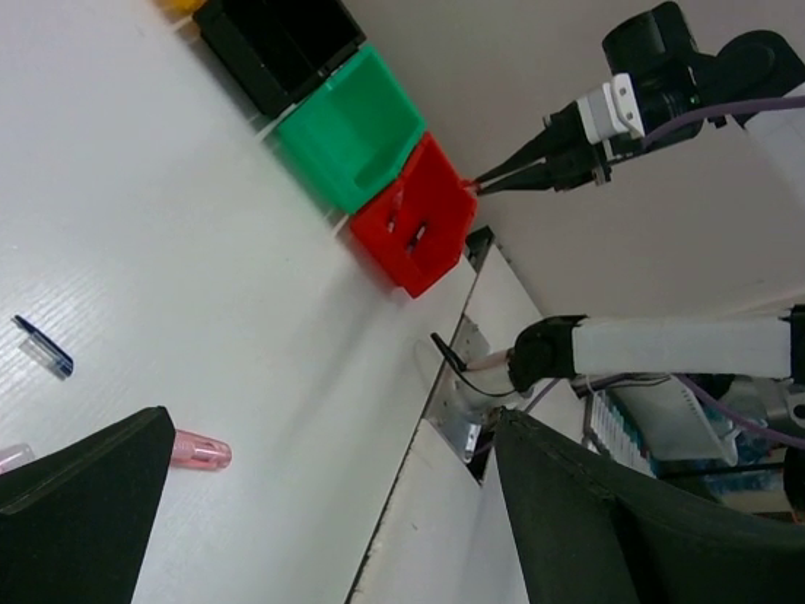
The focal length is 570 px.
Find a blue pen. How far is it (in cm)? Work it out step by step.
Position in the image: (54, 353)
Endpoints: (15, 315), (72, 372)
Size in pixels = √((72 − 15)² + (372 − 315)²) = 81 px
Actual size ≈ 5.1 cm
Depth = focal length × actual size ÷ size in pixels = 570 × 5.1 ÷ 81 = 35.9 cm
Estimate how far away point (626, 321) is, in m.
0.573
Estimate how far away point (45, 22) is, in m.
0.452
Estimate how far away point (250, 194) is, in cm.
56.4
